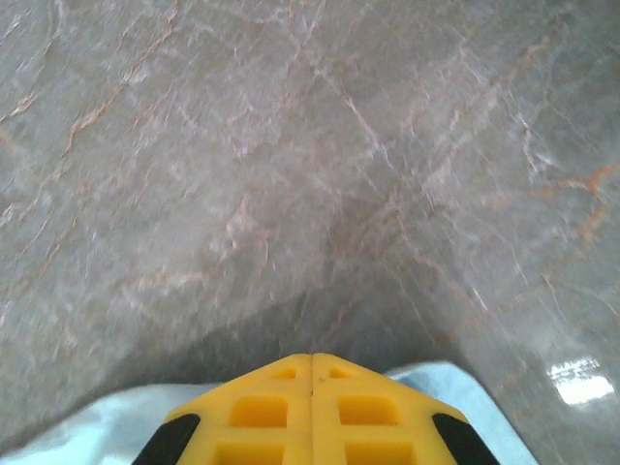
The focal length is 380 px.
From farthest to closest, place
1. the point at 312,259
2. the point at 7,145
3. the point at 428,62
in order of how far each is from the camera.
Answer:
the point at 7,145 → the point at 312,259 → the point at 428,62

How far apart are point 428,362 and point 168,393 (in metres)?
0.124

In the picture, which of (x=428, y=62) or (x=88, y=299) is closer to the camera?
(x=428, y=62)

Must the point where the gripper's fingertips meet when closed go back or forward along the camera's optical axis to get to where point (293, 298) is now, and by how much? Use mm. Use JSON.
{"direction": "forward", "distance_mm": 75}

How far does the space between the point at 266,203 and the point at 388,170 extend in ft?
0.173

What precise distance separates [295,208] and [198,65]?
0.072 meters

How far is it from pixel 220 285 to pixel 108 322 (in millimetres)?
67

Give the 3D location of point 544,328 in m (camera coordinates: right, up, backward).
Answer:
(0.092, -0.040, -0.149)

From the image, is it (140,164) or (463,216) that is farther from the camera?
(140,164)

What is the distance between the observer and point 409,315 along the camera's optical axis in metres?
0.159

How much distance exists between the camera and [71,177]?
0.179 m

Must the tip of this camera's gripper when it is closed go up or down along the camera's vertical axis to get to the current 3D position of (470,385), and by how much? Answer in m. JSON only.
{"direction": "down", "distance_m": 0.030}

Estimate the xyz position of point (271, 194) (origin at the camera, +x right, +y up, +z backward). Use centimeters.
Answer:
(-1.8, 1.5, -16.1)

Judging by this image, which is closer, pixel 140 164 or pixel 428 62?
pixel 428 62

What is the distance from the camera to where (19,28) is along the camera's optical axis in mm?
170

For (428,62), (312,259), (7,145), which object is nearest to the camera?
(428,62)

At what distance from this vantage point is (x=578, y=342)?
0.147 meters

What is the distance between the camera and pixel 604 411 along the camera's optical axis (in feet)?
0.493

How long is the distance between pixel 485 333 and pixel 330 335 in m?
0.064

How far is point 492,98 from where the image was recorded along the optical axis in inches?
5.42

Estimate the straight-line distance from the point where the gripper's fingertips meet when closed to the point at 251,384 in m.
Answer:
0.024

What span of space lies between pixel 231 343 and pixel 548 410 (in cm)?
14.0

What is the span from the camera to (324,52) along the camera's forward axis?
14.7 centimetres

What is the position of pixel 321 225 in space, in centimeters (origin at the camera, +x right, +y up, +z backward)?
(0.3, 0.2, -15.9)

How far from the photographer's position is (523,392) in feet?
0.510

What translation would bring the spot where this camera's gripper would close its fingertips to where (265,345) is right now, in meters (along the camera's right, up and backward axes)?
(-0.023, -0.018, -0.082)

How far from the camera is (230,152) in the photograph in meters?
0.161
